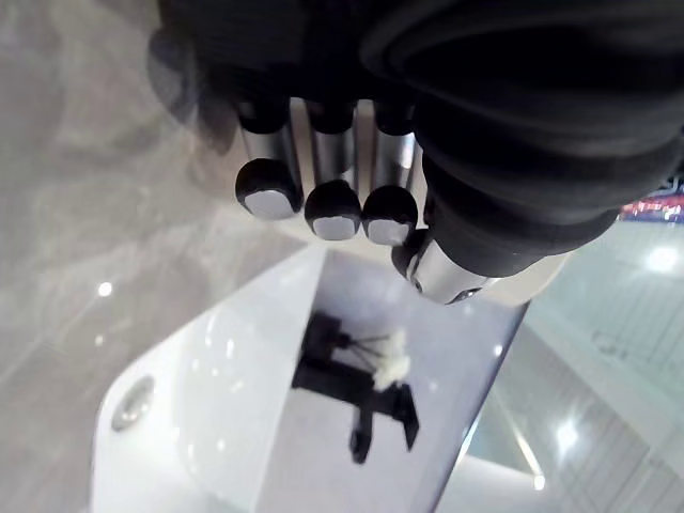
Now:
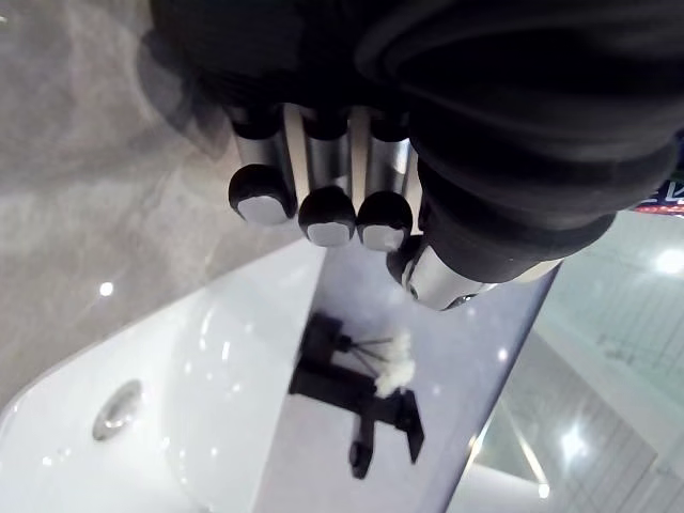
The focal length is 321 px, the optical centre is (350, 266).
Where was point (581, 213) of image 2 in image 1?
on the gripper
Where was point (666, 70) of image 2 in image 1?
on the gripper
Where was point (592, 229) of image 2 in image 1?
on the gripper
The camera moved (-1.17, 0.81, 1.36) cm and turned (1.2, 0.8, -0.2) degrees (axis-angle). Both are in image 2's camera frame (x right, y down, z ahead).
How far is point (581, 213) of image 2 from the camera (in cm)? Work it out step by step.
Match in image 1: it moves with the camera, so can't triangulate
Estimated depth ≈ 6.1 cm
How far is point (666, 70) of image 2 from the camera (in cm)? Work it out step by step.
Match in image 1: it moves with the camera, so can't triangulate
Estimated depth ≈ 4.3 cm
